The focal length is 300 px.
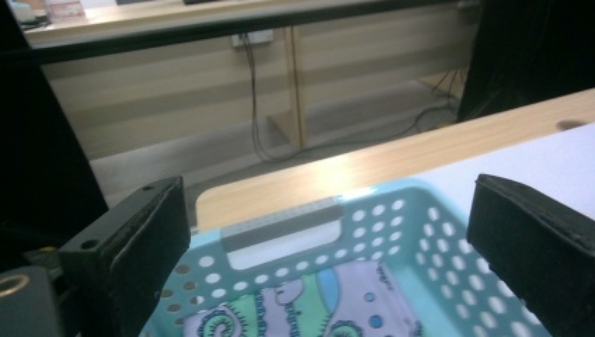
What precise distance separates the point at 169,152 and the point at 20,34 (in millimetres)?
977

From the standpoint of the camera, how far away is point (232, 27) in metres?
0.843

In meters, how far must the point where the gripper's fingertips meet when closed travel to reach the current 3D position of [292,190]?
0.268

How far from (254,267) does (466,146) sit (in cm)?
36.0

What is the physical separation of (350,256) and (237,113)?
3.922 feet

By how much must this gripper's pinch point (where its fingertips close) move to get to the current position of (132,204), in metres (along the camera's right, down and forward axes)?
(-0.051, 0.002, -0.039)

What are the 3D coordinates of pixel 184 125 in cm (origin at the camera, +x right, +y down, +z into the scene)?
(-47.3, -17.7, 128.0)

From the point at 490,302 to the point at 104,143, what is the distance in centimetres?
135.3

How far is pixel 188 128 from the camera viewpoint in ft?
4.246

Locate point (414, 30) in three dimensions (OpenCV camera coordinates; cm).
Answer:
(58.4, -67.9, 149.2)

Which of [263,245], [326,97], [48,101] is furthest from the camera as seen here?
[326,97]

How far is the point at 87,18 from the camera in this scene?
1058 millimetres

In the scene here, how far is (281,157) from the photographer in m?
1.565

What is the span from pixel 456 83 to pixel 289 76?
1193 millimetres

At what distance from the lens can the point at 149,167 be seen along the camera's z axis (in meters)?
1.557

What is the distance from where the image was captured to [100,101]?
111.5 cm

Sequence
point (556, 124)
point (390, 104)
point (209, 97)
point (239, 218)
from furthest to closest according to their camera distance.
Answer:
point (390, 104) > point (209, 97) > point (556, 124) > point (239, 218)

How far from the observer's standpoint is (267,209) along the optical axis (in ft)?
1.162

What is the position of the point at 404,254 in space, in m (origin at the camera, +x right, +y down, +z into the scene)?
(0.087, 0.070, 0.243)

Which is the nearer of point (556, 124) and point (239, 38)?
point (556, 124)

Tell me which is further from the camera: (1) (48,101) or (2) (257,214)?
(1) (48,101)

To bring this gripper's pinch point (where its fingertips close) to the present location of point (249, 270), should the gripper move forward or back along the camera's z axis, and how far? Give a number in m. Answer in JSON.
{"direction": "forward", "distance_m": 0.093}

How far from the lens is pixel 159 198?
0.077m

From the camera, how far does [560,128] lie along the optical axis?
17.53 inches

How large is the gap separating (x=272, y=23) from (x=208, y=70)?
436 millimetres

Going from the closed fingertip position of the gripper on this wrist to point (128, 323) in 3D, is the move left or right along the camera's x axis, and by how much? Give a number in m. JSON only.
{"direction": "left", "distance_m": 0.045}

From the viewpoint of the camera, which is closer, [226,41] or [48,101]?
[48,101]
